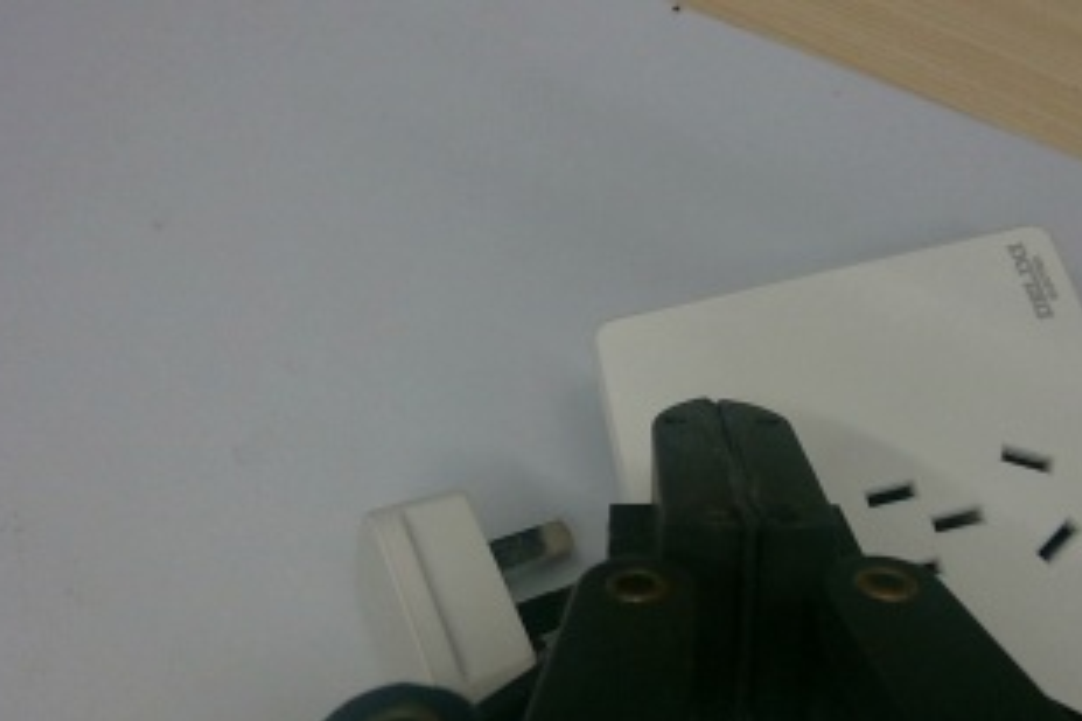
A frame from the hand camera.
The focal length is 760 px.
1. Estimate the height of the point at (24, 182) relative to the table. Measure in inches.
It's 0 in up.
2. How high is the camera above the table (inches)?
The camera is at 6 in.
